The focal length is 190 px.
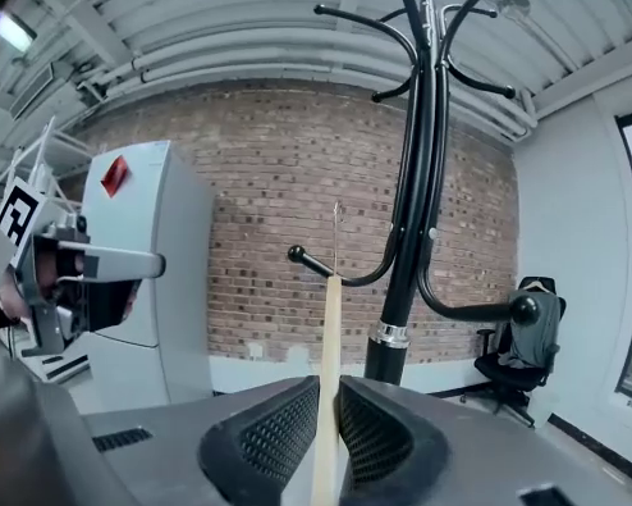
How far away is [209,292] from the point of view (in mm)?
1212

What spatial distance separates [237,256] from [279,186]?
531 millimetres

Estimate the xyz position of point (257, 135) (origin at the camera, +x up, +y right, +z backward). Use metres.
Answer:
(0.827, -0.412, -1.249)

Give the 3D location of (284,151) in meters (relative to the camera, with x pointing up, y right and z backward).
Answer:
(0.686, -0.217, -1.251)

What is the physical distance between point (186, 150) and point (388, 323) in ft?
5.55

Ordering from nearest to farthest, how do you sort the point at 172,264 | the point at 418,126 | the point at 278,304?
1. the point at 418,126
2. the point at 172,264
3. the point at 278,304

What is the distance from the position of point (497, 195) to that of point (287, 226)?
184.7 cm

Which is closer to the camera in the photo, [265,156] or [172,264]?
[172,264]

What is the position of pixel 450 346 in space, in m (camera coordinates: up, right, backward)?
(-0.760, 1.118, -1.268)

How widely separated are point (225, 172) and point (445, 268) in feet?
5.65

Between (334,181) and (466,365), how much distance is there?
191.8 centimetres

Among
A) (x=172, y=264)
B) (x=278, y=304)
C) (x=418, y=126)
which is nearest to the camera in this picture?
(x=418, y=126)

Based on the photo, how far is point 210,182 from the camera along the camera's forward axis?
1228 mm

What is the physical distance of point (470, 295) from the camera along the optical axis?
1.28 m

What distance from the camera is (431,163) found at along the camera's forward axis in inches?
6.77

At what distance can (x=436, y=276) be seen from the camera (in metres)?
1.27

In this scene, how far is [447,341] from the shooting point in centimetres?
126.8

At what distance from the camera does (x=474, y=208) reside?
130.0cm

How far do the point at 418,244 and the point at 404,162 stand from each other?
0.09 metres

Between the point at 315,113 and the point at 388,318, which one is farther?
the point at 315,113

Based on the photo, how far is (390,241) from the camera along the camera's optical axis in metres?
0.20

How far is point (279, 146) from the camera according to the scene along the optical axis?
4.102 ft

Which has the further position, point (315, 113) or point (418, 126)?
point (315, 113)
